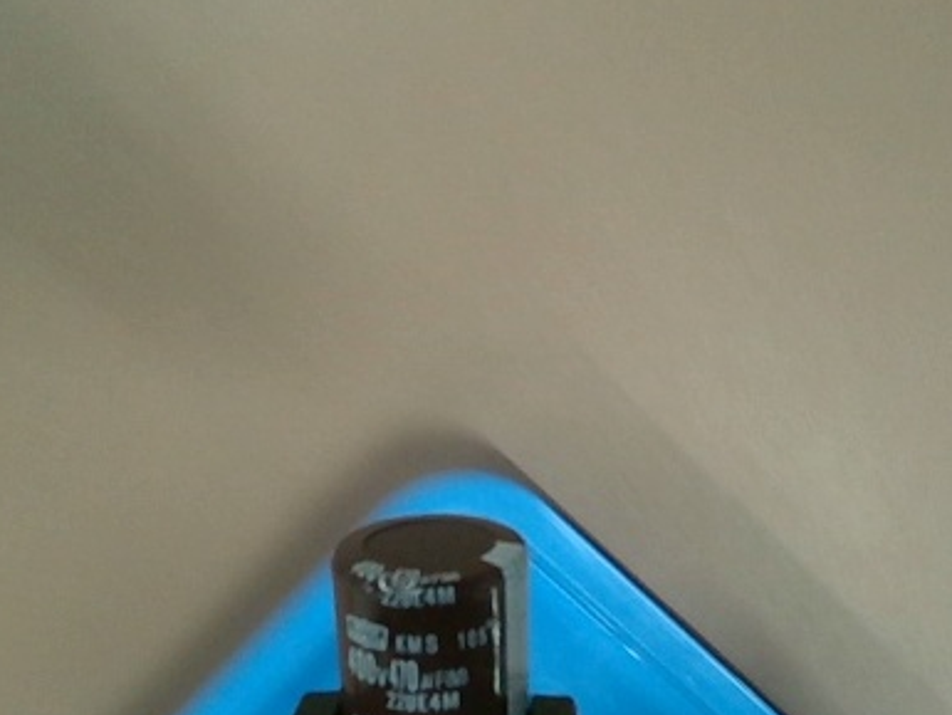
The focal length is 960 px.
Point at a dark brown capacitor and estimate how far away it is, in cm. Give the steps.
Pixel: (431, 671)
Edge pixels: (341, 690), (524, 688)
Span in pixels = sqrt((524 - 341)**2 + (690 - 688)**2) = 183 px
Physical span ~ 2.8 cm
Depth = focal length * physical span / span in pixels = 960 * 2.8 / 183 = 14.7 cm
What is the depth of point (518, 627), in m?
0.150
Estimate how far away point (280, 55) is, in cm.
30.1
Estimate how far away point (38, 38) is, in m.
0.296
